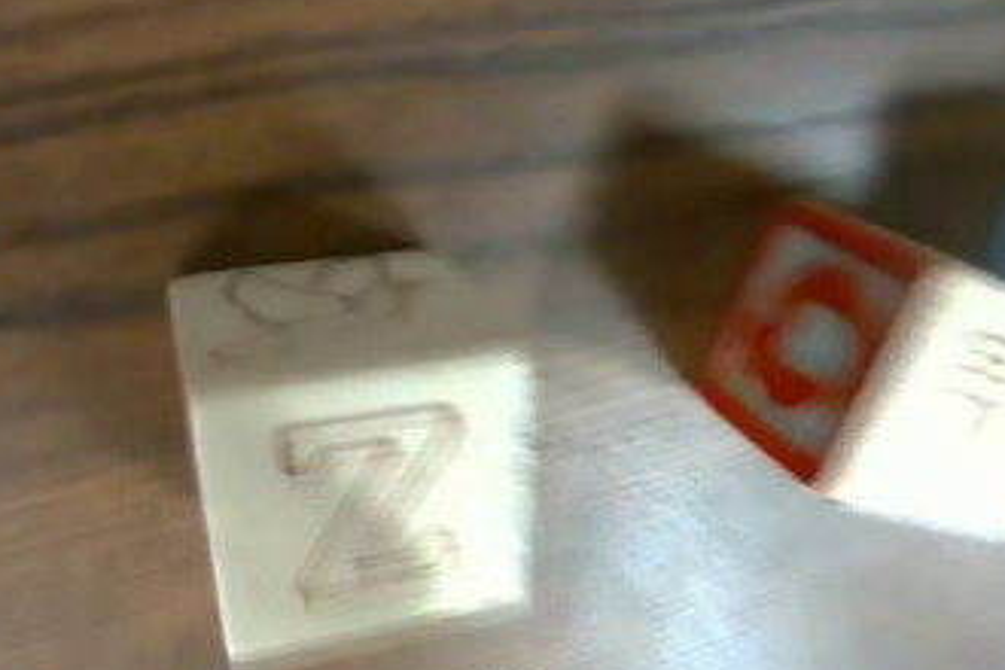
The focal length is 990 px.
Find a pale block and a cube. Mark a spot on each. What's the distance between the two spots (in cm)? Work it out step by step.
Pale block: pixel (354, 354), depth ≈ 8.7 cm
Cube: pixel (902, 373), depth ≈ 10.6 cm
Difference in the image plane ≈ 5.6 cm
Depth difference = 10.6 - 8.7 = 1.9 cm
Distance = √(difference in the image plane² + depth difference²) = √(5.6² + 1.9²) = 5.9 cm
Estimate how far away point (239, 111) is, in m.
0.10
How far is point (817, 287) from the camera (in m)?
0.12
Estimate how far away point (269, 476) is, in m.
0.09
